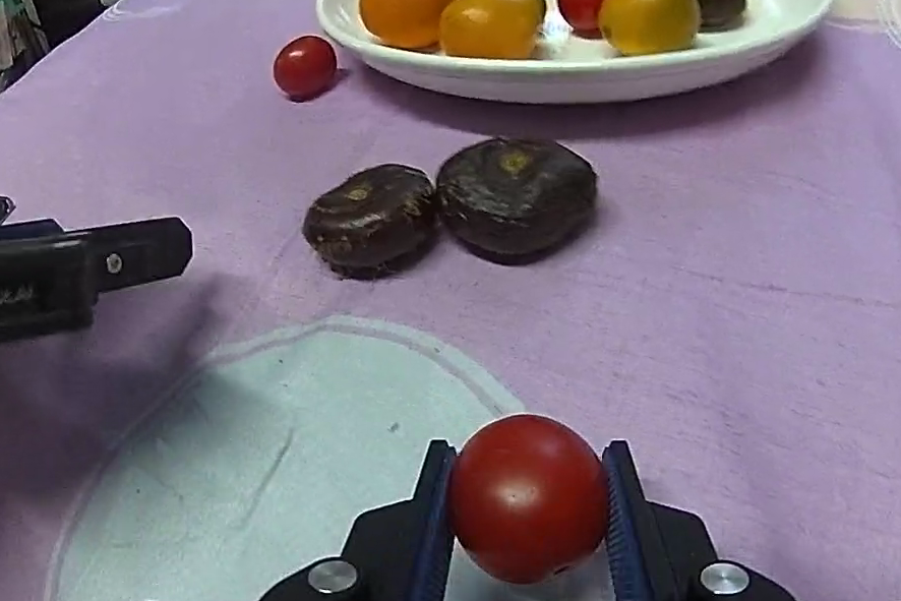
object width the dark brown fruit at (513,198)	46 millimeters.
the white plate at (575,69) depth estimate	194 millimeters.
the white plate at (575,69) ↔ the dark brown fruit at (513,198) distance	55 millimeters.
